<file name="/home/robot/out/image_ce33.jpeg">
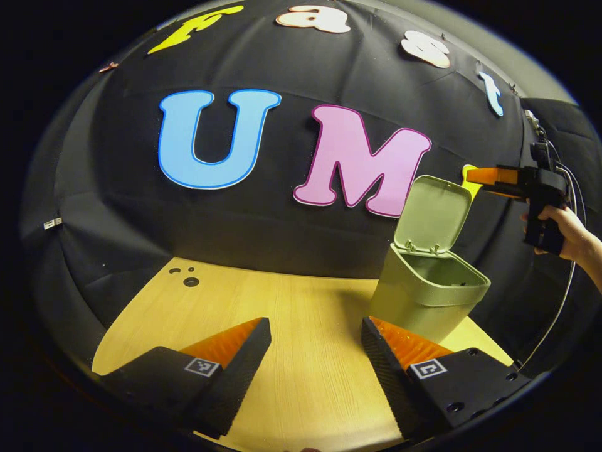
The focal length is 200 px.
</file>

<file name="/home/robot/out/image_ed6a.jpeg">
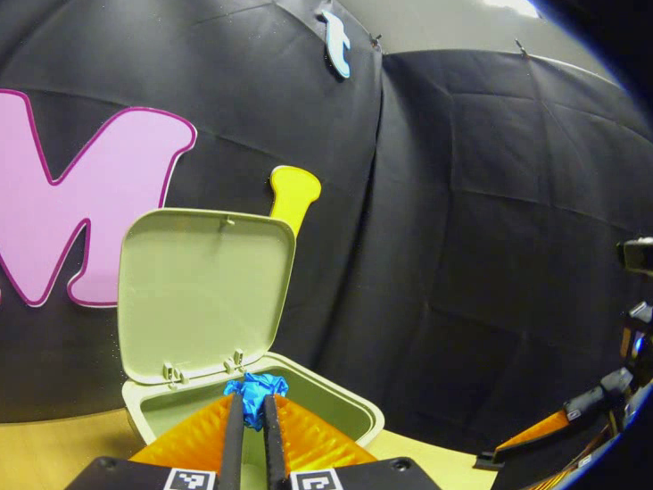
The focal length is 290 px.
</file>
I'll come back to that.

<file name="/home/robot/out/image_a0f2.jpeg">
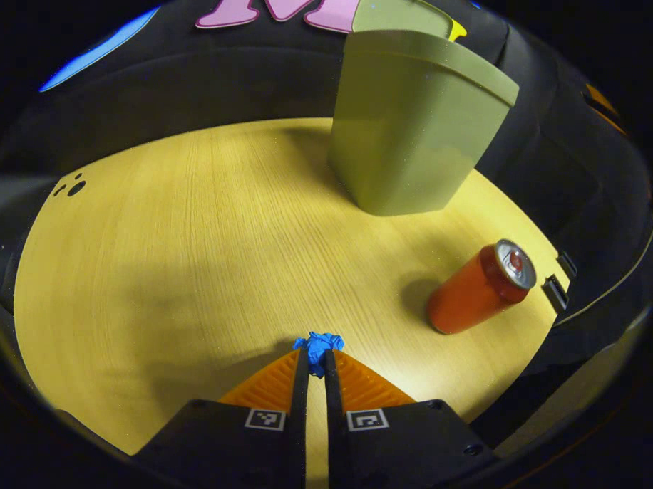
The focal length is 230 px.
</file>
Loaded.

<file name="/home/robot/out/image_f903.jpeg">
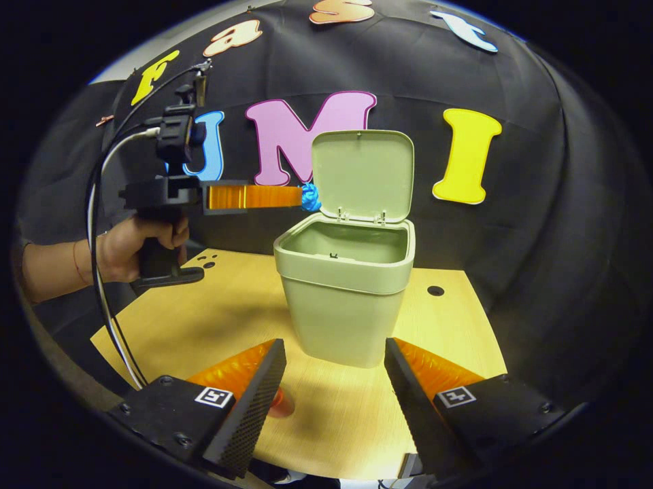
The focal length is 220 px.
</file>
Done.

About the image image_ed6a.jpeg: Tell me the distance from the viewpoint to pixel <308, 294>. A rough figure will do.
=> About 68 cm from the camera.
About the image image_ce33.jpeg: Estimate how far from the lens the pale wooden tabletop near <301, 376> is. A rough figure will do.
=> 29 cm or so.
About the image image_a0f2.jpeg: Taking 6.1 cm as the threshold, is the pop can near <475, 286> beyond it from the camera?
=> yes
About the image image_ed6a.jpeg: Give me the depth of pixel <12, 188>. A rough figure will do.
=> That's 15 cm.
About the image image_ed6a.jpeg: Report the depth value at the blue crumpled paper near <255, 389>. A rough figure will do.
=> 13 cm.
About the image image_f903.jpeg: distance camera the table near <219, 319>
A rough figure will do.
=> Around 53 cm.
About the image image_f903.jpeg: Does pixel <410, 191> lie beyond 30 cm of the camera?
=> yes
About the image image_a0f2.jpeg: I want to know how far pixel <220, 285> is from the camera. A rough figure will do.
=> Approximately 19 cm.
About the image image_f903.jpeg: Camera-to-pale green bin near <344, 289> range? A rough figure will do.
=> Estimated at 28 cm.
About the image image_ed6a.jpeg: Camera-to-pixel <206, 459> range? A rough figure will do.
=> Approximately 6 cm.
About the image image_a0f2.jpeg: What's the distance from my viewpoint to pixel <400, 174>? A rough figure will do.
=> That's 23 cm.
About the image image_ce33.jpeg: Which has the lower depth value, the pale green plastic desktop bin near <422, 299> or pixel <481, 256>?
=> The pale green plastic desktop bin near <422, 299> is the nearer one.
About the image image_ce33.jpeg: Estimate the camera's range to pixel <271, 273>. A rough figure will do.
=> About 66 cm.
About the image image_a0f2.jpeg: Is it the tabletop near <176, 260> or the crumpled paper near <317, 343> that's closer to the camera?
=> The crumpled paper is nearer the lens.
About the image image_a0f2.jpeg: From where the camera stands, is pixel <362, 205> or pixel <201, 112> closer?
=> Pixel <362, 205>, I think.
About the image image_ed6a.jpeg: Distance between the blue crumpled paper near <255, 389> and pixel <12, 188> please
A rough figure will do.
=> That's roughly 31 cm.
